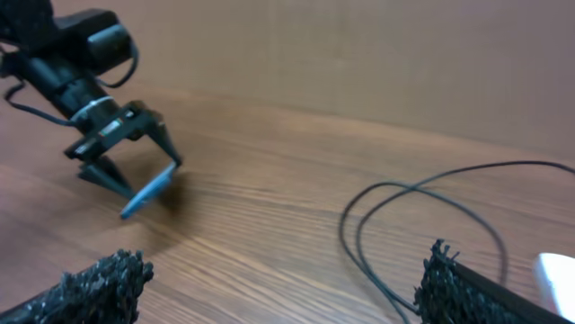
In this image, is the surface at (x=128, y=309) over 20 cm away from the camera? no
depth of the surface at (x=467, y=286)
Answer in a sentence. Along the camera's viewing axis, the surface at (x=467, y=286) is 7.4 cm out.
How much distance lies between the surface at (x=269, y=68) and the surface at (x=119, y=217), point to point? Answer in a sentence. From the surface at (x=269, y=68) to the surface at (x=119, y=217) it is 41.0 cm.
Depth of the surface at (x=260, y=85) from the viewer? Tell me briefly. The surface at (x=260, y=85) sits 67.4 cm from the camera.
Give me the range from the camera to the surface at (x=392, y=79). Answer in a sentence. From the viewpoint of this photo, the surface at (x=392, y=79) is 54.7 cm away.
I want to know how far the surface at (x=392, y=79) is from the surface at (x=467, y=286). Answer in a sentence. The surface at (x=467, y=286) lies at a distance from the surface at (x=392, y=79) of about 53.1 cm.
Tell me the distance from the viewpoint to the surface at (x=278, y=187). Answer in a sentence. From the viewpoint of this photo, the surface at (x=278, y=187) is 47.4 cm away.
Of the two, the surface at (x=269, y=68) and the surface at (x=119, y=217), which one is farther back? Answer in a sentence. When the surface at (x=269, y=68) and the surface at (x=119, y=217) are compared by camera distance, the farther is the surface at (x=269, y=68).
